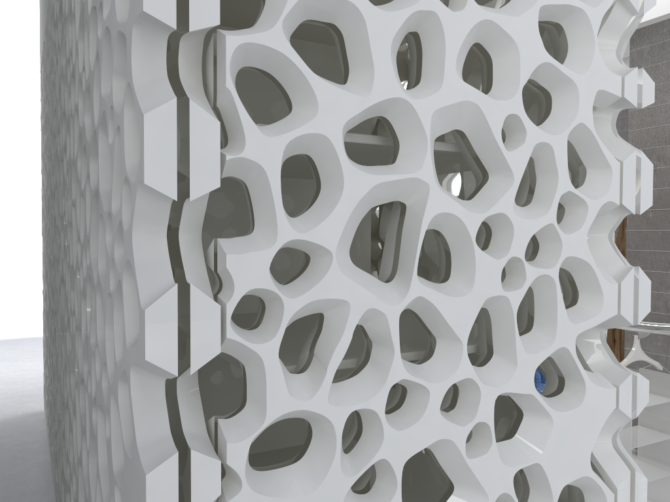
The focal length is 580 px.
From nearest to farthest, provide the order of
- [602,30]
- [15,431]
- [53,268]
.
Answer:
[602,30] < [53,268] < [15,431]

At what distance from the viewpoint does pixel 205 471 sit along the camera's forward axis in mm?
947

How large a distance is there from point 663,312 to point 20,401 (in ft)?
18.4

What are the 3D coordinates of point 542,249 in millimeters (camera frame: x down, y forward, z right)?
(-4, 1359, 487)

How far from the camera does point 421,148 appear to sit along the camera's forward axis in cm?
115

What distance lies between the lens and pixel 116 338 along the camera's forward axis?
3.93 feet

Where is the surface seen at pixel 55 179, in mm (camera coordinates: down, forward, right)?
(-402, 3260, -1571)

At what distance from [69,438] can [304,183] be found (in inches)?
57.2

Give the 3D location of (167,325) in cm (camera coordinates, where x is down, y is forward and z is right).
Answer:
(12, 91, -26)

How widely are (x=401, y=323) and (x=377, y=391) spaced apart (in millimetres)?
647

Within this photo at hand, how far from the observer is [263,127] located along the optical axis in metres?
1.02

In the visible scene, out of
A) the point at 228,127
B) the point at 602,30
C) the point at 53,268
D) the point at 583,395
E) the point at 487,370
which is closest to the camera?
the point at 228,127

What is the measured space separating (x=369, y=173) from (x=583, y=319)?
68cm

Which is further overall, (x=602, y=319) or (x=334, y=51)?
(x=334, y=51)

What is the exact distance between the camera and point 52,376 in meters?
3.80

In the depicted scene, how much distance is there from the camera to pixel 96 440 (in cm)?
151

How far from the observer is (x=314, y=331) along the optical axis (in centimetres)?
113

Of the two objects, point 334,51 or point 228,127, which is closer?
point 228,127

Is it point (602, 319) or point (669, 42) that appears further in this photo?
point (669, 42)

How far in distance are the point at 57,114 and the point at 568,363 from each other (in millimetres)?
2774

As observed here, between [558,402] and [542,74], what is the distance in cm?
77

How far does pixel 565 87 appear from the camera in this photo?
4.43ft

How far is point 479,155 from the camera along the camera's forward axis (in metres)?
1.27
